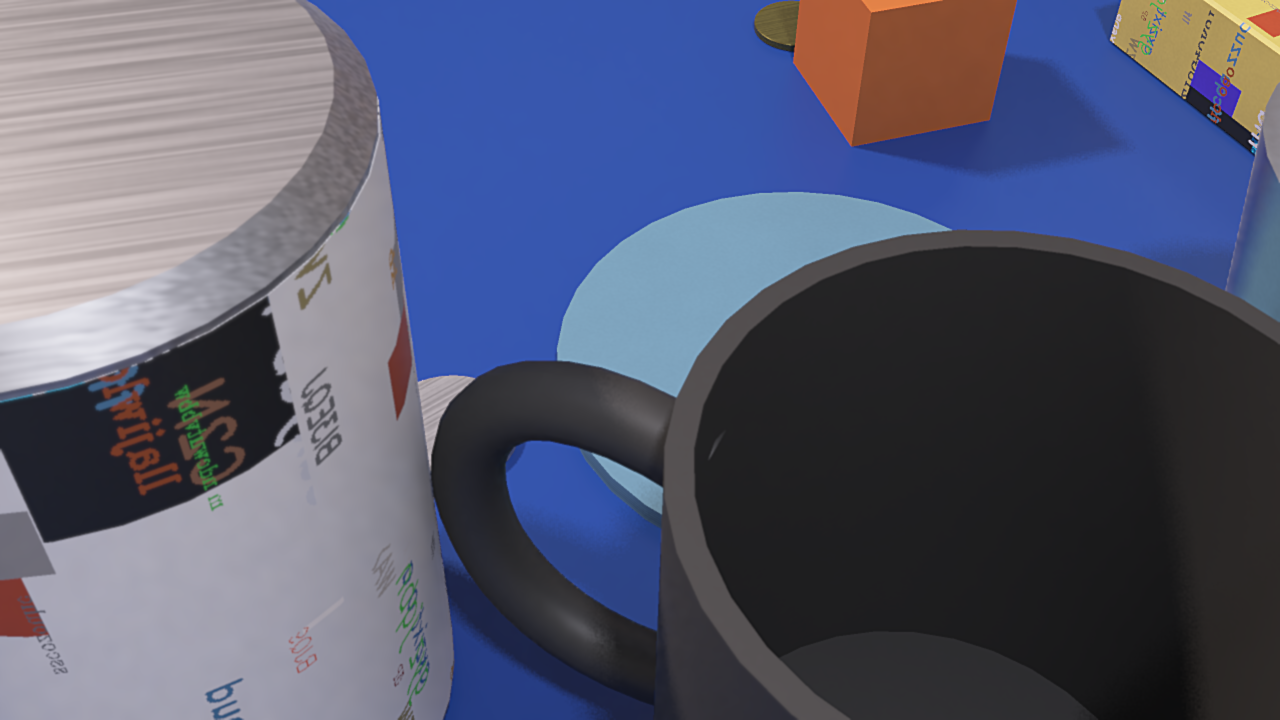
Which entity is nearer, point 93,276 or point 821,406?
point 93,276

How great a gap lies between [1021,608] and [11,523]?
0.143 metres

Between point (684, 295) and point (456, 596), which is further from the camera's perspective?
point (684, 295)

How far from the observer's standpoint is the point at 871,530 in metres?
0.208

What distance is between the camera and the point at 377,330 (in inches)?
6.13

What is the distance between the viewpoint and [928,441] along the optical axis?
19.5 centimetres

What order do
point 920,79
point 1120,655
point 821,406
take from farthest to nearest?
1. point 920,79
2. point 1120,655
3. point 821,406

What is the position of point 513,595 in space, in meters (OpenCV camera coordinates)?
(-0.018, 0.033, 0.200)

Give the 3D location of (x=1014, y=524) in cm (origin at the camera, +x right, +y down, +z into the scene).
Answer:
(5.3, 2.3, 20.4)

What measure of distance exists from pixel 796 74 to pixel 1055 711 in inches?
6.89

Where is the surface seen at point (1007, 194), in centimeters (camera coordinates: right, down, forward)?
(8.0, -3.6, 31.1)

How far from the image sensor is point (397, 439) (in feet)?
0.556

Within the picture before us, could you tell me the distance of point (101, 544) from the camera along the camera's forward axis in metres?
0.139

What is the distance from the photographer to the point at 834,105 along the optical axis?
1.071ft

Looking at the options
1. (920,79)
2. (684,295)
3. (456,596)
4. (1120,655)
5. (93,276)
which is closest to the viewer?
(93,276)

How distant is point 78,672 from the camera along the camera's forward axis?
15.2cm

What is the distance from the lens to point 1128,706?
20.9cm

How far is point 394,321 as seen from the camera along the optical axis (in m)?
0.162

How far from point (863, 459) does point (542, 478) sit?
2.98 inches

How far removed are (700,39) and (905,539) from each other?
6.97 inches

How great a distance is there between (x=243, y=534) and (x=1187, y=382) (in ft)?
0.362

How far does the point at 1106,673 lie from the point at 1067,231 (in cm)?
12.0
